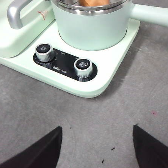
**Question:** For the steamer at 91,28, give the up-or-down offset from the gripper's boresight in the wrist image. Answer in m.
**Answer:** up: 0.065

**Question:** Looking at the image, how far left or right of the fingertips is the steamer at 91,28 in m?
**Answer:** left: 0.009

**Question:** distance camera the steamer at 91,28
Answer in m.
**Answer:** 0.305

